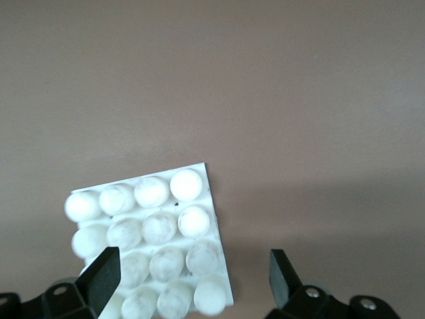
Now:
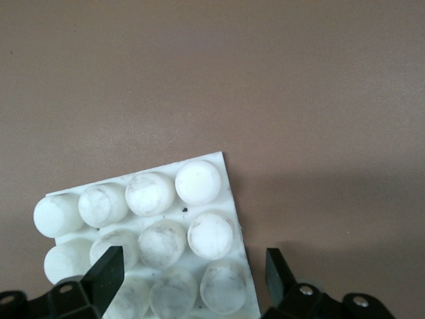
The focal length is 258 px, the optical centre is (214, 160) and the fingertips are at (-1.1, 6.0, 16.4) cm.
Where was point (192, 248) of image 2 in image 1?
[181, 230]
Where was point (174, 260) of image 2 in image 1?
[168, 239]
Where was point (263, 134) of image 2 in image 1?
[234, 151]
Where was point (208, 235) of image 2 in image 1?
[192, 221]
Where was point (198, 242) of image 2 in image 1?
[185, 226]
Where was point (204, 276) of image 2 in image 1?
[189, 251]
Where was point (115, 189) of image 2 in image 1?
[126, 188]
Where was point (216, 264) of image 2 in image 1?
[198, 242]
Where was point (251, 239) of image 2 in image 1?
[224, 226]
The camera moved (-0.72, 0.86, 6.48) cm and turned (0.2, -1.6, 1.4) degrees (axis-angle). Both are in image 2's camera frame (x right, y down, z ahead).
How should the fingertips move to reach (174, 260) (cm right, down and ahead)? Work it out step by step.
Match in image 1: (168, 239)
Lens distortion: small
Corrected for the turn = (168, 239) rotated by (-0.2, 1.6, -1.4) degrees = (177, 241)
Parallax in y = 241 - 260 = -19 px
Pixels from centre = 241 - 160 = 81 px
Depth = (focal length * move down - pixels from centre * move ahead) / parallax = (258 * 0.86 - 81 * 6.48) / (-19) = (221.88 - 524.88) / (-19) = -303 / (-19) = 15.9 cm
Right of the camera = (x - centre x) * depth / focal length = (174 - 214) * 15.9 / 258 = -2.5 cm
Down from the camera = (y - centre y) * depth / focal length = (260 - 160) * 15.9 / 258 = 6.2 cm
Offset = (right, down, depth) - fingertips = (-2.5, 6.2, 15.9) - (-1.1, 6.0, 16.4) = (-1.4, 0.2, -0.5) cm
Would the fingertips close on that exact spot? yes
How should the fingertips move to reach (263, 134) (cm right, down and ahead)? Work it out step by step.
Match in image 1: (234, 151)
Lens distortion: small
Corrected for the turn = (234, 151) rotated by (-0.2, 1.6, -1.4) degrees = (241, 151)
Parallax in x = 241 - 263 = -22 px
Pixels from centre = 241 - 214 = 27 px
Depth = (focal length * move right - pixels from centre * move ahead) / parallax = (258 * (-0.72) - 27 * 6.48) / (-22) = (-185.76 - 174.96) / (-22) = -360.72 / (-22) = 16.4 cm
Right of the camera = (x - centre x) * depth / focal length = (263 - 214) * 16.4 / 258 = 3.1 cm
Down from the camera = (y - centre y) * depth / focal length = (134 - 160) * 16.4 / 258 = -1.7 cm
Offset = (right, down, depth) - fingertips = (3.1, -1.7, 16.4) - (-1.1, 6.0, 16.4) = (4.2, -7.7, 0.0) cm
Would the fingertips close on that exact spot? no
